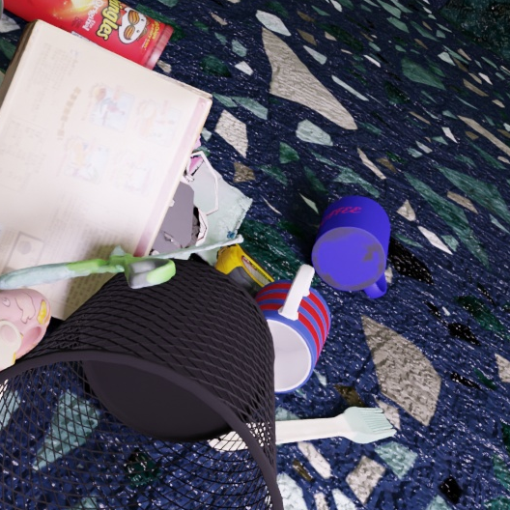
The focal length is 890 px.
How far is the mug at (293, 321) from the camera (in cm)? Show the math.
Edges: (275, 281), (298, 388)
True size across the line of sight ≈ 9.7 cm
Size in pixels = sqrt((298 - 275)^2 + (388 - 281)^2) = 109 px
Depth = focal length * true size / size in pixels = 890 * 9.7 / 109 = 79.2 cm
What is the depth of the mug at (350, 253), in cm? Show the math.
Edges: (350, 195), (350, 291)
True size across the line of sight ≈ 10.8 cm
Size in pixels = 291 - 195 = 96 px
Depth = focal length * true size / size in pixels = 890 * 10.8 / 96 = 100.1 cm
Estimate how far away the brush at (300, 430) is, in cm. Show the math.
Edges: (209, 440), (395, 430)
True size across the line of sight ≈ 16.0 cm
Size in pixels = sqrt((395 - 209)^2 + (440 - 430)^2) = 186 px
Depth = focal length * true size / size in pixels = 890 * 16.0 / 186 = 76.6 cm
